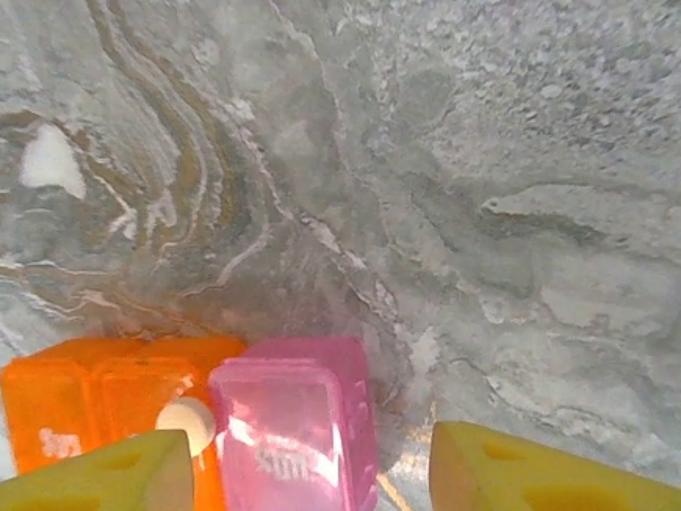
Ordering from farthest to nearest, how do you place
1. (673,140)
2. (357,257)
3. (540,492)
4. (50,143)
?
(50,143) → (357,257) → (673,140) → (540,492)

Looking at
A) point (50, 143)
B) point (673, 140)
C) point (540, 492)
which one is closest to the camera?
point (540, 492)

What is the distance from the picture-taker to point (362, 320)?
0.134 m

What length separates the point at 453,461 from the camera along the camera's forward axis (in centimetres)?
8.3

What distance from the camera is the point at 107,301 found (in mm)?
155

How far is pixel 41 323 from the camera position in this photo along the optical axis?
0.539 ft

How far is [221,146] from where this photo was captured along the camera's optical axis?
137 mm

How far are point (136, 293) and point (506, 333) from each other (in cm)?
8.9

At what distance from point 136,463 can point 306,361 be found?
0.141ft

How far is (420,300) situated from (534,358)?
25 mm

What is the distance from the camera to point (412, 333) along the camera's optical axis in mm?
130

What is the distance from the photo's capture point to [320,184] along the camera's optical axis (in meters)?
0.131

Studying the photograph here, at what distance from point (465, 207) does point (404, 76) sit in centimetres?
2.9

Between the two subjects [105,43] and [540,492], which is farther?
[105,43]

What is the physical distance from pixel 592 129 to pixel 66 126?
0.122 m

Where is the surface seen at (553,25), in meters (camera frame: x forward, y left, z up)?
(0.111, -0.039, 0.042)

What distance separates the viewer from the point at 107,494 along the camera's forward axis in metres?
0.070

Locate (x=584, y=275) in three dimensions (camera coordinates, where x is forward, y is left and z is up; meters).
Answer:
(0.117, -0.046, -0.004)

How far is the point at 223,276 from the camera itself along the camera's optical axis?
0.143 metres

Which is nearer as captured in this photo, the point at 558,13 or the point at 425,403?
the point at 558,13

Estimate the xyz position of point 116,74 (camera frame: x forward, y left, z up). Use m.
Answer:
(0.142, 0.054, 0.044)

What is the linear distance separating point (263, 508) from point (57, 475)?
5.7 centimetres

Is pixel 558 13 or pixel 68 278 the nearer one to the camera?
pixel 558 13
